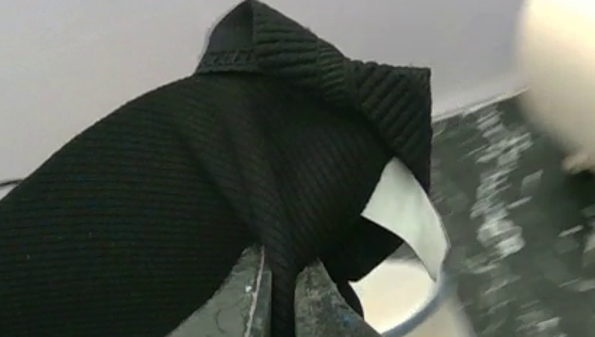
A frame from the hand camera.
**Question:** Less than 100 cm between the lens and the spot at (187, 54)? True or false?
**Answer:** true

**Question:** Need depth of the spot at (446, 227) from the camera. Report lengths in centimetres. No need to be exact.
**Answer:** Approximately 63 cm.

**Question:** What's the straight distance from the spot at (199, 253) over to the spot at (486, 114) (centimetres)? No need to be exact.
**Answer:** 62 cm

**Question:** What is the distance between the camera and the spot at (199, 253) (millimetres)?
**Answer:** 139 mm from the camera.

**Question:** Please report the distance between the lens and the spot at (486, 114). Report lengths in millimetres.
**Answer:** I'd say 712 mm.

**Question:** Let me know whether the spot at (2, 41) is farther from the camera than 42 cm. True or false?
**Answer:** true

